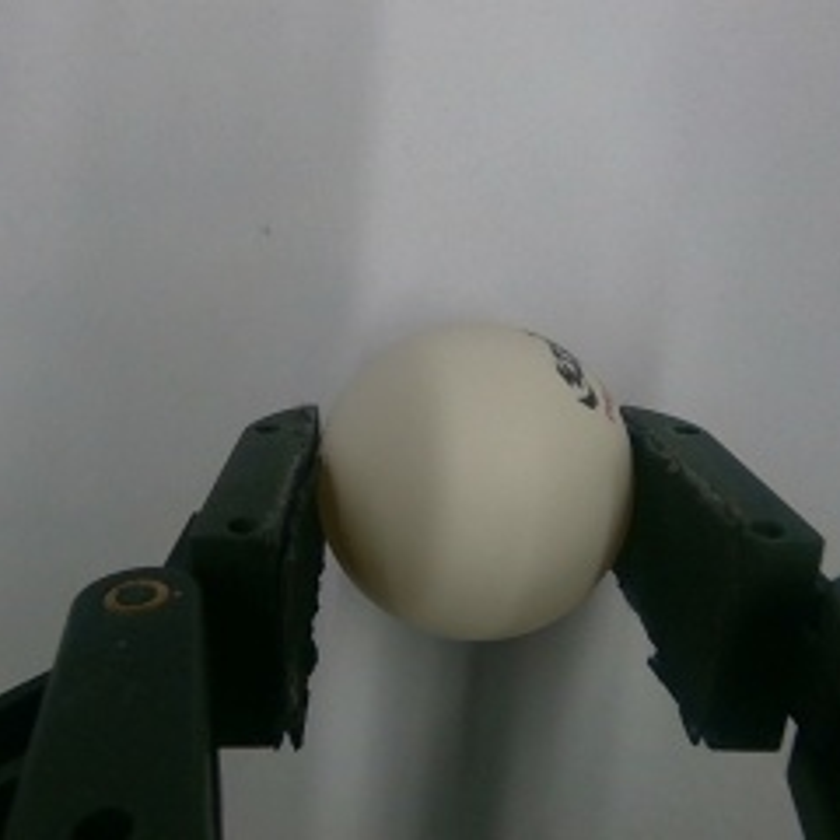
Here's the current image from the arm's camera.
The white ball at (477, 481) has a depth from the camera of 7 cm.
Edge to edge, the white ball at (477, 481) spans 3 cm.
